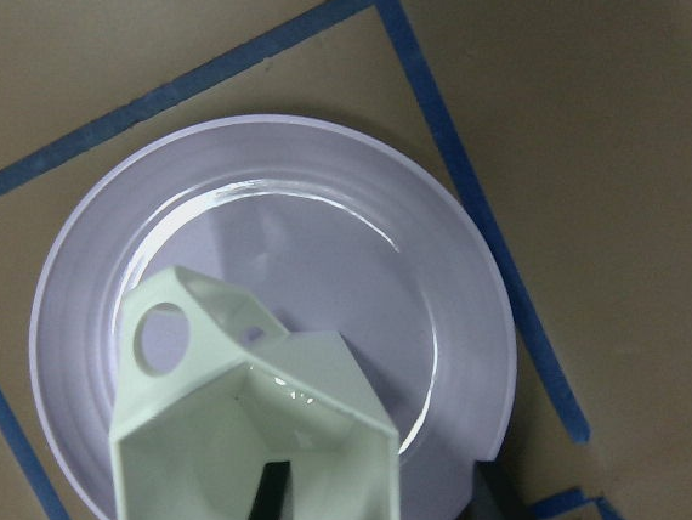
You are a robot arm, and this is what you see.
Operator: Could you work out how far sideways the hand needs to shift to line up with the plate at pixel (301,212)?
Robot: I'd say 3.2 centimeters to the left.
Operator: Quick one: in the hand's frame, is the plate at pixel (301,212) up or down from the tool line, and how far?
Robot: It's 7.9 centimeters up in the gripper's frame.
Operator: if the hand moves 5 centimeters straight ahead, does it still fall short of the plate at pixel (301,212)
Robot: Yes.
